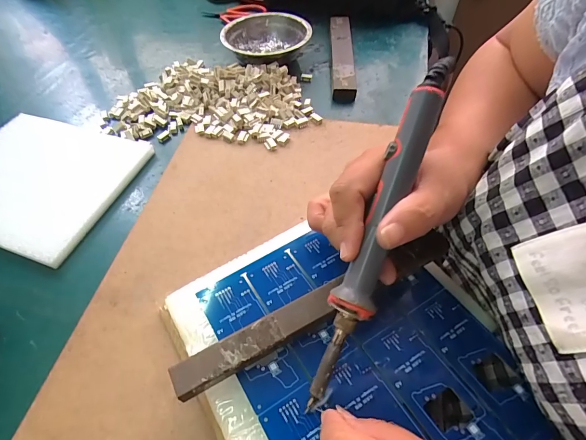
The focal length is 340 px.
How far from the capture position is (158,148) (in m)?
0.389

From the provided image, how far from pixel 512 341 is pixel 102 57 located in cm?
60.4

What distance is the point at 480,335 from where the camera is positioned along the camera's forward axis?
243 mm

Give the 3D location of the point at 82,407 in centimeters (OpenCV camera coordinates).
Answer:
(-14.8, 13.2, 22.4)

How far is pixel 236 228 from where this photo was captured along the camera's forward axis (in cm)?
32.2

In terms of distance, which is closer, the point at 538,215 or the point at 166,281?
the point at 538,215

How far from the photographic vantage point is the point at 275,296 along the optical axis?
256 millimetres

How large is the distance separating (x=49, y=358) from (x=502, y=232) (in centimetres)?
32.6

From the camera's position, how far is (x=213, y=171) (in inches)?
14.50

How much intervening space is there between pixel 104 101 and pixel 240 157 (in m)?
0.223

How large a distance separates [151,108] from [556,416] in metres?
0.469

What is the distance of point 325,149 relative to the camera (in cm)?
39.0

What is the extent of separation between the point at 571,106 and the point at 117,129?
0.424 m

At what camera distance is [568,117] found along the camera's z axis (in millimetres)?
191

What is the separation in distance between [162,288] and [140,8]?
547 millimetres

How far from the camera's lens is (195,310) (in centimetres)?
25.0

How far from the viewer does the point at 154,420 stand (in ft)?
0.727

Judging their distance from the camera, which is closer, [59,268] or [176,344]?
[176,344]

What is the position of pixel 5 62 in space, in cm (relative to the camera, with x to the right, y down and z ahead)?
(-44.3, -24.2, 48.0)

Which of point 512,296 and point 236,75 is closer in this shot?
point 512,296

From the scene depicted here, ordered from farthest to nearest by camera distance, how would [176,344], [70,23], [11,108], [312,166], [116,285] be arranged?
[70,23], [11,108], [312,166], [116,285], [176,344]

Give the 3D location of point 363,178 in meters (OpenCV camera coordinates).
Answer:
(0.040, -0.024, 0.203)

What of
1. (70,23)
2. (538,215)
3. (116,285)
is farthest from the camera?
(70,23)
